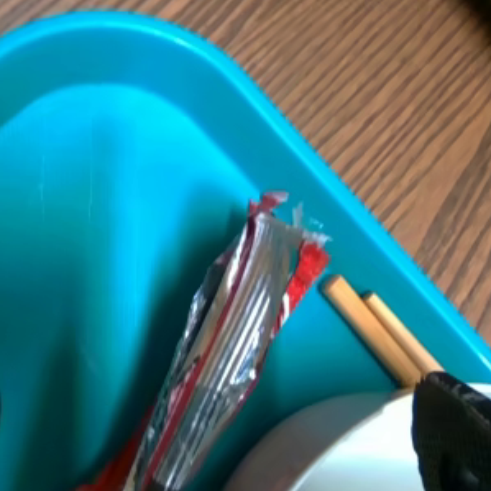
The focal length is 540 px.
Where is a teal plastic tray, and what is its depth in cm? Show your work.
Location: (4, 237)
Opposite edges: (4, 36), (105, 461)
Apparent size = √((105 − 4)² + (461 − 36)²) = 437 px
Real size ≈ 11.2 cm
Distance = focal length × real size / apparent size = 540 × 11.2 / 437 = 13.8 cm
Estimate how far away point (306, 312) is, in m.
0.16
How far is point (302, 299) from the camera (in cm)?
16.1
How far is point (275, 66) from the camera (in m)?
0.17
